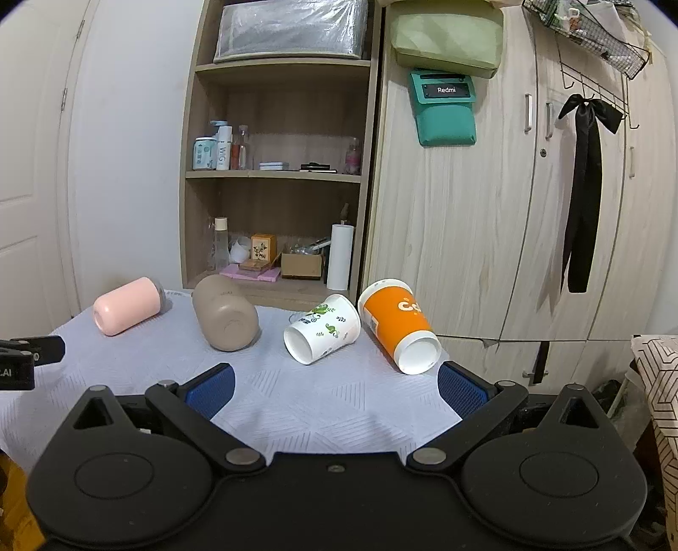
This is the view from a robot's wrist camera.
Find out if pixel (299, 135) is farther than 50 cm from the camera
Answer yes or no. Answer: Yes.
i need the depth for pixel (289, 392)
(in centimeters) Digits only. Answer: 32.8
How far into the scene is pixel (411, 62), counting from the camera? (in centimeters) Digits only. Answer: 52.0
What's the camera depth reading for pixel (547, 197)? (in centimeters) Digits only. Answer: 63.4
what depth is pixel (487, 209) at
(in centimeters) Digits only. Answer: 65.9
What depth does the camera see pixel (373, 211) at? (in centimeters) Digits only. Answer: 68.2
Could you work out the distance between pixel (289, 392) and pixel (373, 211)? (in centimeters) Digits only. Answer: 47.7
